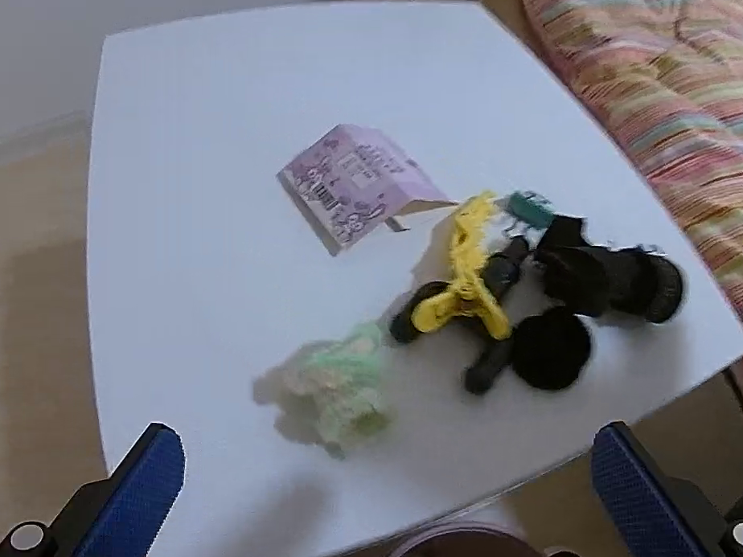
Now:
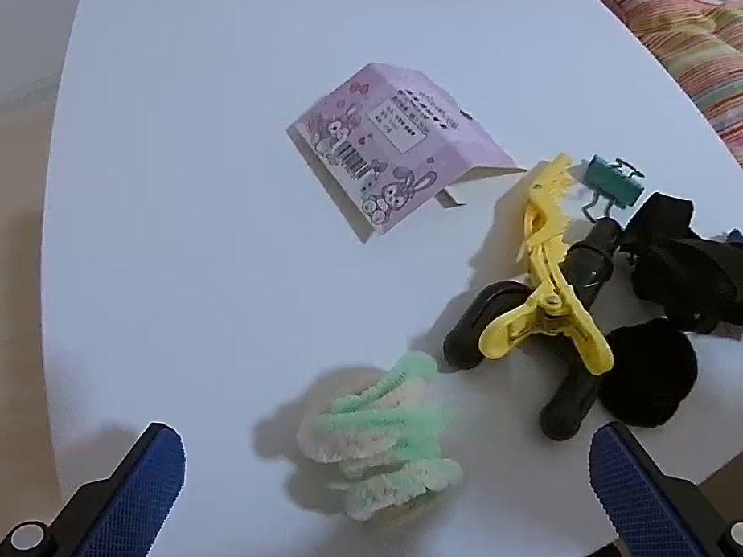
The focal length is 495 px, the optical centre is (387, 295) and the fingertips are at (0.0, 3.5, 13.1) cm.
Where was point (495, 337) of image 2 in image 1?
[425, 316]
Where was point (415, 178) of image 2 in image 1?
[370, 209]
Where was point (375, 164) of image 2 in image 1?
[341, 199]
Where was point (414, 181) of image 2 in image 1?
[369, 211]
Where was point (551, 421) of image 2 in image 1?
[471, 380]
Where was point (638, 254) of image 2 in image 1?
[545, 262]
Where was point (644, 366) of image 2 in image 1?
[550, 347]
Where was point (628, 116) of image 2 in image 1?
[550, 159]
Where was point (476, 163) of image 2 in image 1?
[415, 197]
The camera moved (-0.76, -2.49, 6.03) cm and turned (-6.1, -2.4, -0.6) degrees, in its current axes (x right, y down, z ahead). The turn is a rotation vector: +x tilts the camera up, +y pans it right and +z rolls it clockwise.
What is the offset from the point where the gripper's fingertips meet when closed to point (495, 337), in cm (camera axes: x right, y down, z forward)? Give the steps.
In image 1: (425, 316)
Lens distortion: small
With the camera's turn undone = (425, 316) rotated by (6.1, 2.4, 0.6) degrees = (446, 264)
Parallax in y = 264 − 337 = -73 px
Pixels from centre = 264 − 295 = -31 px
Depth = (focal length × move down − pixels from centre × move ahead) ÷ parallax = (495 × (-2.49) − (-31) × 6.03) ÷ (-73) = (-1232.55 − (-186.93)) ÷ (-73) = -1045.62 ÷ (-73) = 14.3 cm
Right of the camera = (x − centre x) × depth ÷ focal length = (495 − 387) × 14.3 ÷ 495 = 3.1 cm
Down from the camera = (y − centre y) × depth ÷ focal length = (337 − 295) × 14.3 ÷ 495 = 1.2 cm
Offset = (right, down, depth) − fingertips = (3.1, 1.2, 14.3) − (0.0, 3.5, 13.1) = (3.1, -2.3, 1.2) cm
Between the fingers? no
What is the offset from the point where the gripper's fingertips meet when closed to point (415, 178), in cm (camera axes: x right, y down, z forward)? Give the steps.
In image 1: (370, 209)
Lens distortion: too large to triangulate
Depth by eye ≈ 16.6 cm
Right of the camera = (x − centre x) × depth ÷ focal length = (415 − 387) × 16.6 ÷ 495 = 0.9 cm
Down from the camera = (y − centre y) × depth ÷ focal length = (178 − 295) × 16.6 ÷ 495 = -3.9 cm
Offset = (right, down, depth) − fingertips = (0.9, -3.9, 16.6) − (0.0, 3.5, 13.1) = (0.9, -7.4, 3.5) cm
Between the fingers? no
